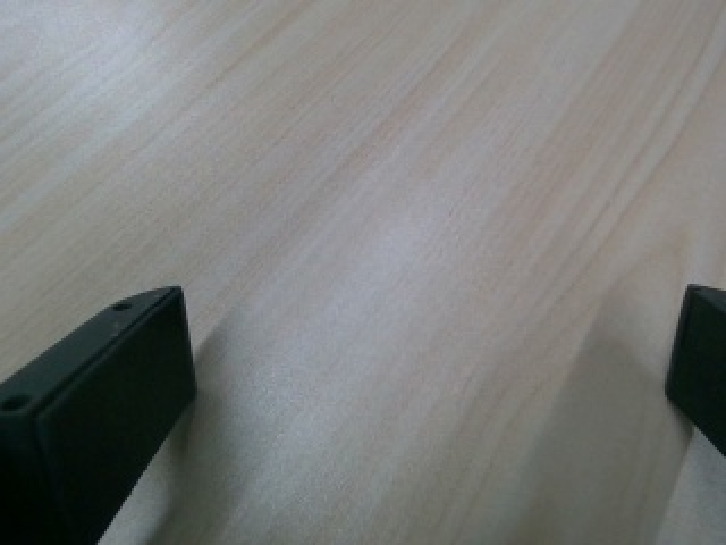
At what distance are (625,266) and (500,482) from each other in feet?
0.181

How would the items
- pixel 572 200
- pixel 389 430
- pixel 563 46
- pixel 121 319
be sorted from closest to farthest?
pixel 121 319, pixel 389 430, pixel 572 200, pixel 563 46

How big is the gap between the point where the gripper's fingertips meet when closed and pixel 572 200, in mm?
44

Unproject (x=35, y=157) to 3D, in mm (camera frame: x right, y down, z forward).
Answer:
(-83, -29, 127)

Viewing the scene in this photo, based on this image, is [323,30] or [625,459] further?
[323,30]

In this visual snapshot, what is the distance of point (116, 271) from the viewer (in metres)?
0.112

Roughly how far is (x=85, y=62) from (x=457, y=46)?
0.106 metres

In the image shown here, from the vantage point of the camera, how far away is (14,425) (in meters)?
0.053

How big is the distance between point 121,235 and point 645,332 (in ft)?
0.388

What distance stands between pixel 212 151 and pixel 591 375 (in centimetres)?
10.3

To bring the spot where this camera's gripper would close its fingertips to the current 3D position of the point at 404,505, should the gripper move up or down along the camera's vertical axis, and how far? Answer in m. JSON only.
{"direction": "down", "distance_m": 0.034}

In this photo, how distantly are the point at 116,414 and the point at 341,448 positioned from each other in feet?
0.137

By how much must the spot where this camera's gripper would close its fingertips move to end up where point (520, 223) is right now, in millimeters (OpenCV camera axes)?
(23, -19, 1)

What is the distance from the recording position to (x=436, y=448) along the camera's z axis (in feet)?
0.302

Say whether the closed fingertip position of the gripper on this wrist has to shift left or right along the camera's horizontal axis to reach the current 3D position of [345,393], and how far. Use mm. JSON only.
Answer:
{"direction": "left", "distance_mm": 17}

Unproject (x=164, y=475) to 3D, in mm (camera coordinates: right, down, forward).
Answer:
(-37, 38, 92)

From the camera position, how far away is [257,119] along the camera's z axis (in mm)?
131

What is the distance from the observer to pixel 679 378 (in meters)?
0.090

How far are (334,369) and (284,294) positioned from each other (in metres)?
0.020

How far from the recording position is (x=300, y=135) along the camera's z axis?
128 millimetres

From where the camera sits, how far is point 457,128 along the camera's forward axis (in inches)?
5.02

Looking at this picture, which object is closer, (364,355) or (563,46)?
(364,355)

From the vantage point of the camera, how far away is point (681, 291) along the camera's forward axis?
0.343 ft

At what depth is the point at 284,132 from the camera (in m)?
0.129

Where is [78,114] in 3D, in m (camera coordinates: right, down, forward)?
(-0.076, -0.042, 0.133)

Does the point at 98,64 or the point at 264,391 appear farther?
the point at 98,64

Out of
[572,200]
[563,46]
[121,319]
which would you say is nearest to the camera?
[121,319]
